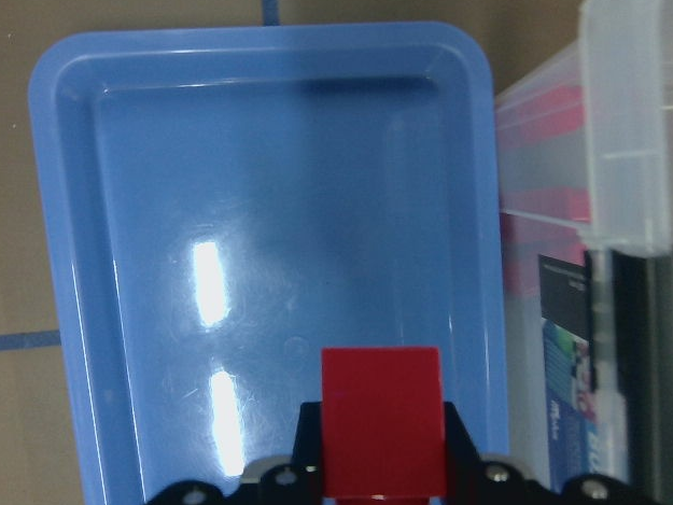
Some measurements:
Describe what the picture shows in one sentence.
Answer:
A red block-shaped object is at the gripper above an empty blue tray, with a clear plastic container holding some items to the right.
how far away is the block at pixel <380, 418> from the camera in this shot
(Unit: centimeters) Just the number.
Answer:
13.7
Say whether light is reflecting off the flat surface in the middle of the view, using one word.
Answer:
Yes
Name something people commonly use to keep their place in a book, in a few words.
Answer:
A paper bookmark
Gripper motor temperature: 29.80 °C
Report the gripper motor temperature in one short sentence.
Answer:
The gripper motor temperature is 29.80 °C.
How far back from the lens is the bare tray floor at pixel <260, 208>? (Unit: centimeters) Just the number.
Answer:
31.9
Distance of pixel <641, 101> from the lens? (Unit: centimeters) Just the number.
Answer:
16.8
